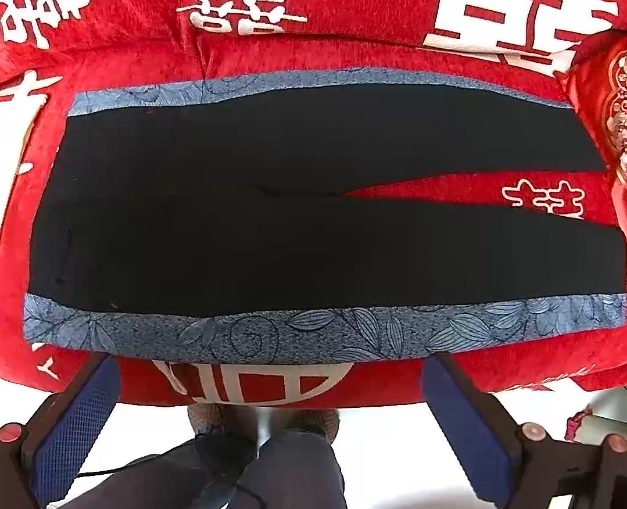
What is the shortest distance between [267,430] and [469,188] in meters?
0.626

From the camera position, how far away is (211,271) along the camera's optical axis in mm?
338

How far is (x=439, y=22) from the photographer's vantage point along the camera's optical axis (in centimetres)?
39.5

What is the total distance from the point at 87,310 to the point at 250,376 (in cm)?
18.9

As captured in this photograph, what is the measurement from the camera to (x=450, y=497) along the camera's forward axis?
2.433ft

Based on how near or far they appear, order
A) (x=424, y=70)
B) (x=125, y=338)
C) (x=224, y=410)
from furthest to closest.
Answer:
1. (x=224, y=410)
2. (x=424, y=70)
3. (x=125, y=338)

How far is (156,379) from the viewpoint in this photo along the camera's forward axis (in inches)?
14.01

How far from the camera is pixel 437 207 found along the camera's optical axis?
14.60 inches

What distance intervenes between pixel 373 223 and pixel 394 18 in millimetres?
291

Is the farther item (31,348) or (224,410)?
(224,410)

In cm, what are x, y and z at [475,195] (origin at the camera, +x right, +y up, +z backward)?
(18.9, 6.7, -38.0)

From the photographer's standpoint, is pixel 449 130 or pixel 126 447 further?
pixel 126 447

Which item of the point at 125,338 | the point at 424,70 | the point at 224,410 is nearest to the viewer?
the point at 125,338

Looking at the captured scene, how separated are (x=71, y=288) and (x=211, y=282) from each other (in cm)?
16.3

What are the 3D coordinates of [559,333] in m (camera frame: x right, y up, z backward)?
(0.307, -0.095, -0.355)

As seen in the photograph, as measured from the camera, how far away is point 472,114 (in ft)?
1.353

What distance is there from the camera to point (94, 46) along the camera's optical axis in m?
0.393

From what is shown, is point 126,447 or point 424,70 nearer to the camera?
point 424,70

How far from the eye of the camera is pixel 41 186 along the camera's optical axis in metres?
0.351

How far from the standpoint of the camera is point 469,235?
36.2 cm

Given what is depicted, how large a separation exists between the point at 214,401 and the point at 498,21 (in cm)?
64.0

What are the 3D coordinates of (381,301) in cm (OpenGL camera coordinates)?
(6.7, -4.5, -34.1)

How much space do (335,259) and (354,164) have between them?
0.112 m
